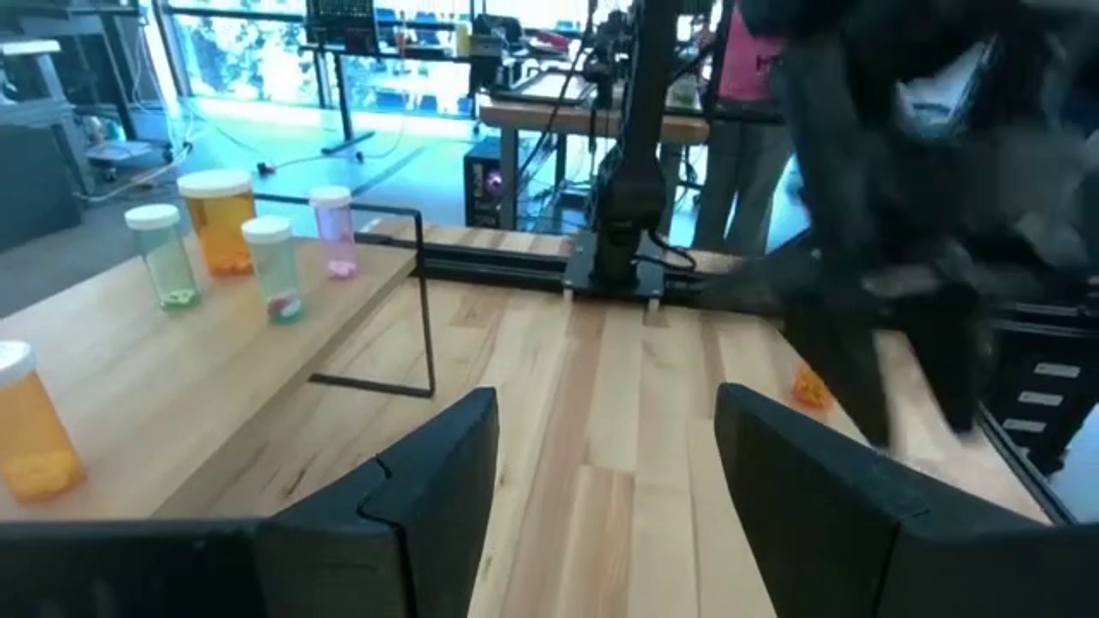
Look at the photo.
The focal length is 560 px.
> Please compare the small orange bottle at (40,462) and the carried bottle at (150,220) and say which is nearer to the camera.
Options: the small orange bottle | the carried bottle
the small orange bottle
> What is the length of the carried bottle at (150,220) at its widest or tallest, whichever is longer?
Options: 1.7 inches | 1.1 inches | 2.6 inches | 4.0 inches
2.6 inches
